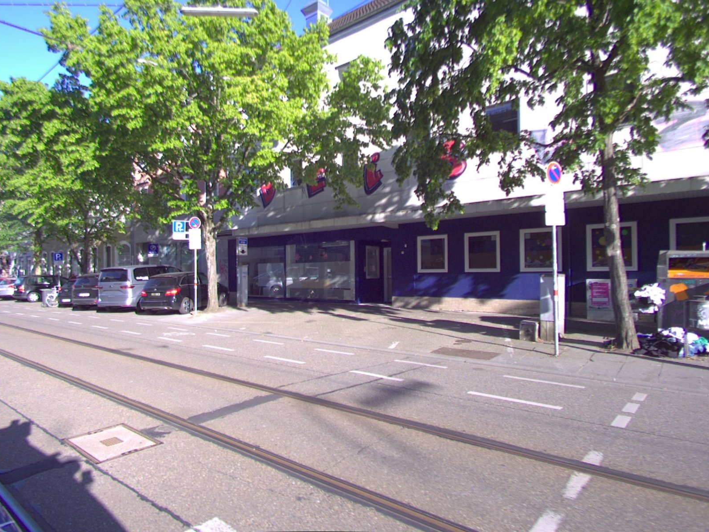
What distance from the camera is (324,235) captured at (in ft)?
62.3

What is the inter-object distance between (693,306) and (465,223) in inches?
312

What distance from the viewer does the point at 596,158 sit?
10464 mm

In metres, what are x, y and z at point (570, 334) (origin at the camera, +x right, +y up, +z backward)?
(4.91, -1.51, -10.51)

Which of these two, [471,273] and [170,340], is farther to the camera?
[471,273]

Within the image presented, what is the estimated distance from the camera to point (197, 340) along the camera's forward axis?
10603mm

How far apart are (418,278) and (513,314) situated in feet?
11.6

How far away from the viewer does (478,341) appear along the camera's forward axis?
9.85 m

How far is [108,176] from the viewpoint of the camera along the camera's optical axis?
14813mm

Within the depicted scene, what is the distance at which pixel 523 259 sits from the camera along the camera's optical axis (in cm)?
1419

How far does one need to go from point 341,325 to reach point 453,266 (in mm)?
4890

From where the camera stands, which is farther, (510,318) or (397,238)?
(397,238)

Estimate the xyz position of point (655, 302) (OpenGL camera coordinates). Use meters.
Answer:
(5.78, -0.69, -8.99)

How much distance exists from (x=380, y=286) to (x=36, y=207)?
1913cm

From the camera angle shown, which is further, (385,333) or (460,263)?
(460,263)

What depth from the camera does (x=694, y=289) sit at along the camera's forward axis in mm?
8817

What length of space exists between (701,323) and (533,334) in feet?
9.04

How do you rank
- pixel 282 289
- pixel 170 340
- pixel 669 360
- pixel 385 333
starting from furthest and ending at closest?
pixel 282 289 > pixel 385 333 > pixel 170 340 > pixel 669 360

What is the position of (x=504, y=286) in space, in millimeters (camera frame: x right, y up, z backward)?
(4751, -637, -14480)

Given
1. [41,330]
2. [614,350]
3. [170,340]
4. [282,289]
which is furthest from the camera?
[282,289]

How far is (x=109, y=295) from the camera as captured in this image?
1707 centimetres

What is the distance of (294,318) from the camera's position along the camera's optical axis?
47.9 ft

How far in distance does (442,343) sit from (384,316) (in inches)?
200
